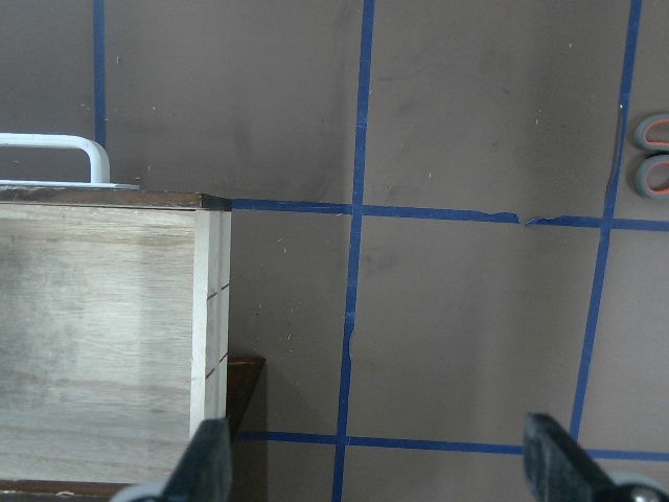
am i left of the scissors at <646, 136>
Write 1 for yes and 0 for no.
1
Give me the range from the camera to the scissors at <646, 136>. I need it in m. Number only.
0.446
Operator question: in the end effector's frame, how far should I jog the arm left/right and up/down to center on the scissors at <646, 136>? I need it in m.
right 0.271, up 0.135
